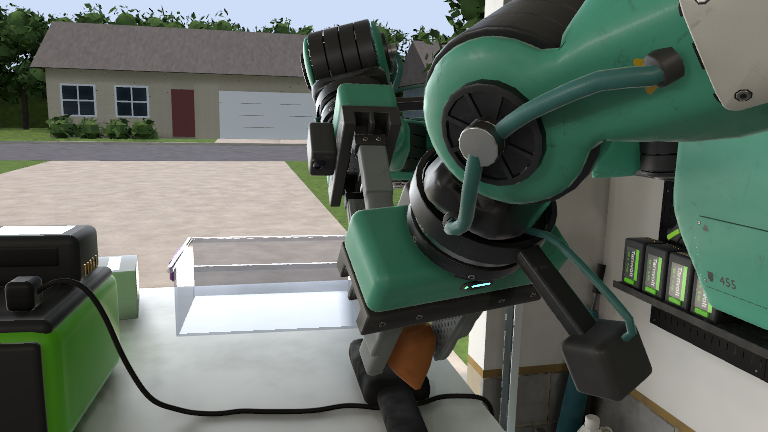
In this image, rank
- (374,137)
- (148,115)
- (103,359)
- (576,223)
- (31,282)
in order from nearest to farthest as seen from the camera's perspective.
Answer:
(374,137), (31,282), (103,359), (576,223), (148,115)

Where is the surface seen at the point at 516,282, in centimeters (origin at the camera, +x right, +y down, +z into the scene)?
(7.0, 3.5, 30.7)

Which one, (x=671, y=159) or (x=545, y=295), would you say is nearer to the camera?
(x=545, y=295)

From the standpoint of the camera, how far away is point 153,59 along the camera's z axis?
25.369 m

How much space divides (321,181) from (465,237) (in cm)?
1070.8

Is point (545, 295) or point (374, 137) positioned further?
point (374, 137)

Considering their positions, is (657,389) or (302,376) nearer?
(302,376)

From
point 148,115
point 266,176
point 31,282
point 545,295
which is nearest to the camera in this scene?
point 545,295

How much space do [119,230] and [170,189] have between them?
11.014ft

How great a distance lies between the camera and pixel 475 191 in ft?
0.693

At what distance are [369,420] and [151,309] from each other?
1.484ft

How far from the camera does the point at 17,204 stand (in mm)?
7596

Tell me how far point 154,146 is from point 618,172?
829.93 inches

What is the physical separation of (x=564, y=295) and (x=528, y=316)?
5.895 ft

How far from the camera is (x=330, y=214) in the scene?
736.2 centimetres

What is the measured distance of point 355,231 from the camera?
0.939ft

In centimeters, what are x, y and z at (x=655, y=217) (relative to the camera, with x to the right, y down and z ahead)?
(80.9, 0.4, 174.5)

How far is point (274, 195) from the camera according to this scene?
893.6 cm

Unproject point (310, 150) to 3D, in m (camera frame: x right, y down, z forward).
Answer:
(-0.061, -0.055, 0.489)

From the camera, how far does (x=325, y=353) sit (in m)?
0.724

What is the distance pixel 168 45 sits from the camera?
86.787 ft

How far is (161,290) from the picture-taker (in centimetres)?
96.2

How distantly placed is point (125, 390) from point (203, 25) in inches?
1446.85
